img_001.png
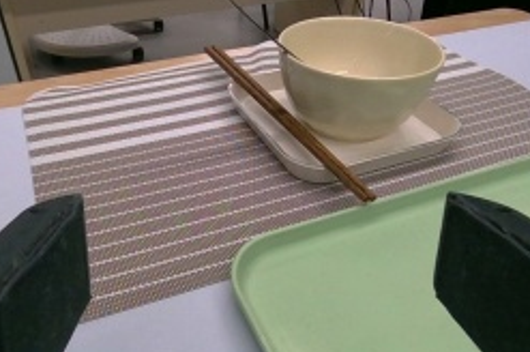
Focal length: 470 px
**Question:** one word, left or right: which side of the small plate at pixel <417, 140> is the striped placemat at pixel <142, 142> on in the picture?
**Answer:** Left

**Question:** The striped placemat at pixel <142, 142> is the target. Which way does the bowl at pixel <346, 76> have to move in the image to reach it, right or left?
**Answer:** Left

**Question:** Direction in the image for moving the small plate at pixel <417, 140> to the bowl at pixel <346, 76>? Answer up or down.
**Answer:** Up

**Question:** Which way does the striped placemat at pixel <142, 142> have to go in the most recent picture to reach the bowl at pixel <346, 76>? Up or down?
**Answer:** Up

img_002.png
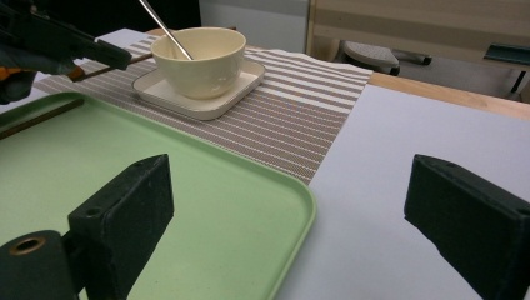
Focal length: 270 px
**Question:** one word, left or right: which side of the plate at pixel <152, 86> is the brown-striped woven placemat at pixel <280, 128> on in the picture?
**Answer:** Right

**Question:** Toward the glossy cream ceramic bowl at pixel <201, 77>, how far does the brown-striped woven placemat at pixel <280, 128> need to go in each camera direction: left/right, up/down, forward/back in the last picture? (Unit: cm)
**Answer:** 9.3 centimetres to the left; 6.0 centimetres up; 0.1 centimetres forward

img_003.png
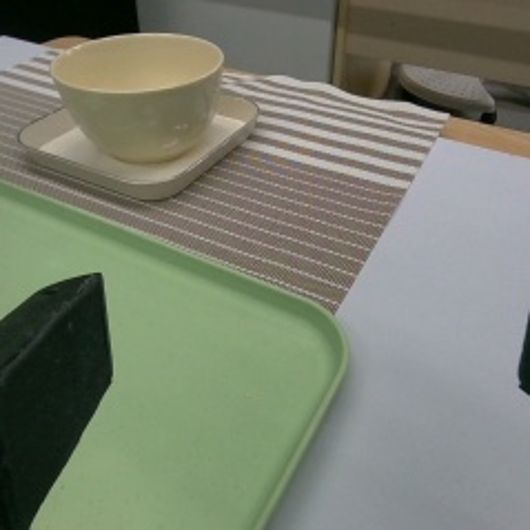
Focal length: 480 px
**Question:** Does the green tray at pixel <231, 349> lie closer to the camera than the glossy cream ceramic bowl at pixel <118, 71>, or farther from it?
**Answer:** Closer

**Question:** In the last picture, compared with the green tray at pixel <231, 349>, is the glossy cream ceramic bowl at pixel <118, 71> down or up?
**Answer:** Up

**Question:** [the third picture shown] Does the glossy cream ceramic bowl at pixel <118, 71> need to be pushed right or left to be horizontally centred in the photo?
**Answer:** Right

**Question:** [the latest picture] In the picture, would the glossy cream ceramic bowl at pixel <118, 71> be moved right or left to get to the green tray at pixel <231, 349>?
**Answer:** Right

